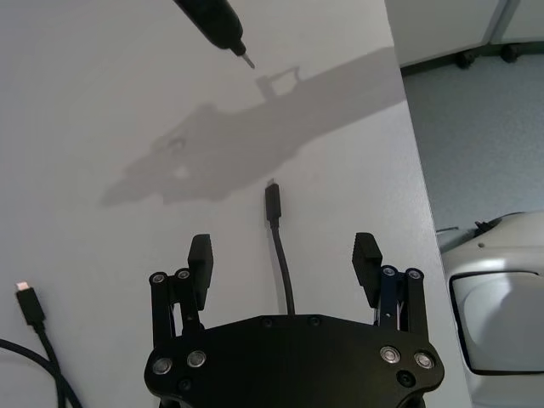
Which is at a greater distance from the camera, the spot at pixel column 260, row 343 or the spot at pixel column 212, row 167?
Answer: The spot at pixel column 212, row 167
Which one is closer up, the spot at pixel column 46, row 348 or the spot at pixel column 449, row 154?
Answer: The spot at pixel column 46, row 348
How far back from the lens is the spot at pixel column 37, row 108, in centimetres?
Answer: Around 39.6 cm
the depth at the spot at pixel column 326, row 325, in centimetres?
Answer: Around 11.4 cm
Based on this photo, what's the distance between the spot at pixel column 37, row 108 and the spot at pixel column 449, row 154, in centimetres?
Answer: Around 110.3 cm
